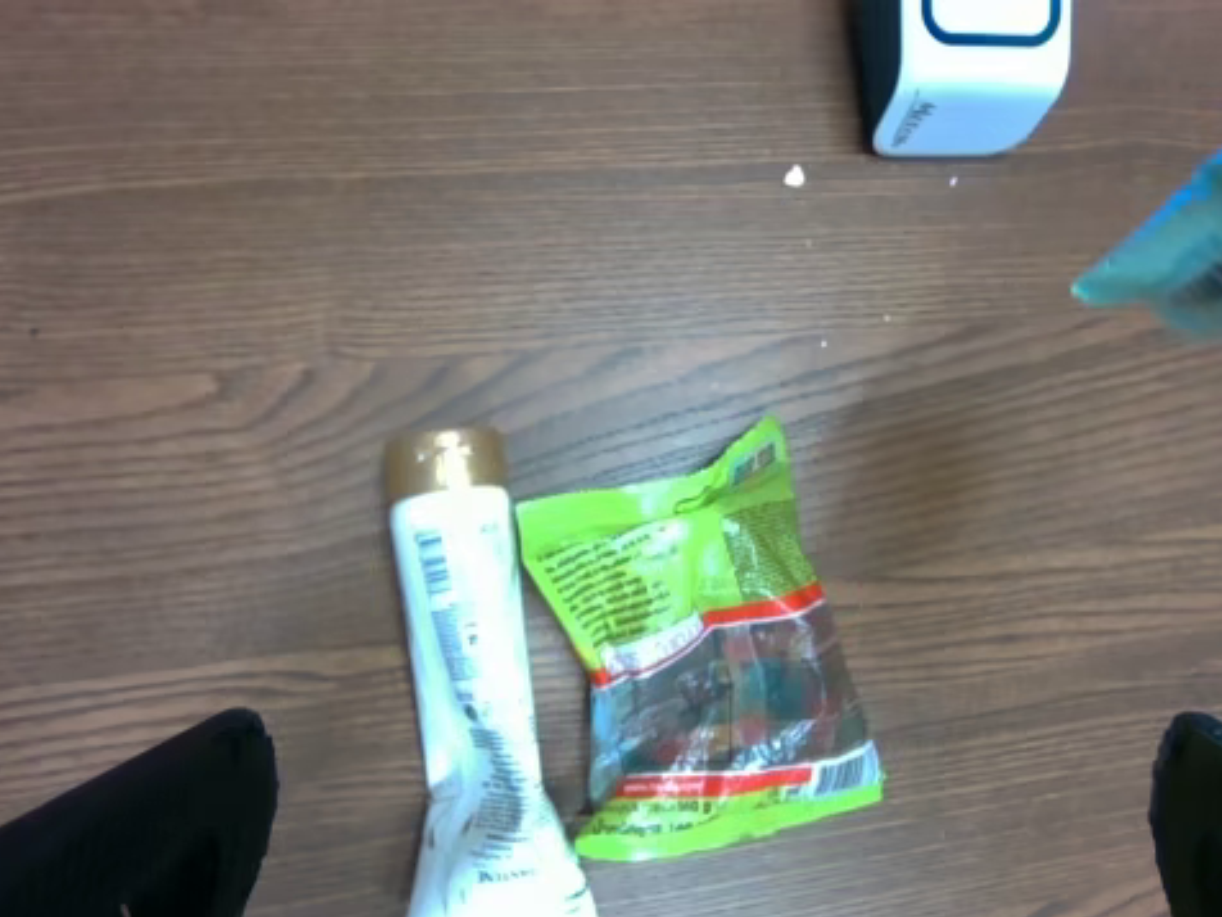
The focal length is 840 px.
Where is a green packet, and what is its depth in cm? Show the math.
Pixel: (735, 756)
Endpoints: (636, 486), (738, 839)
Size in pixels = √((738 - 636)² + (839 - 486)²) = 367 px
True size ≈ 15.3 cm
Depth = focal length · true size / size in pixels = 840 · 15.3 / 367 = 35.0 cm
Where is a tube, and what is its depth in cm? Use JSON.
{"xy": [501, 874], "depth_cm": 30.4}
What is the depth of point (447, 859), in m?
0.314
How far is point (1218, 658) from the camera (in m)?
0.428
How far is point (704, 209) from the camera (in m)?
0.415
